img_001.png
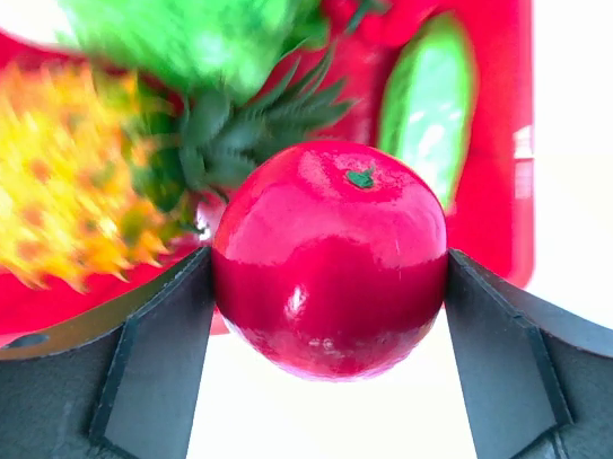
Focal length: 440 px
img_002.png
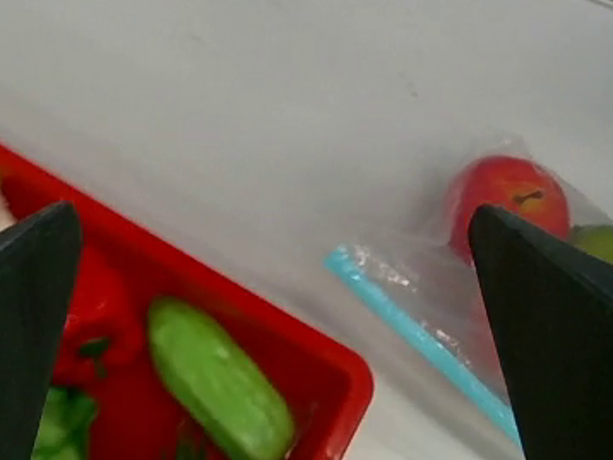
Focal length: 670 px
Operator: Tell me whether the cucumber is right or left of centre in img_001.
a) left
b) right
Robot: b)
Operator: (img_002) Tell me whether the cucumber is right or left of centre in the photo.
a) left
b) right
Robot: a)
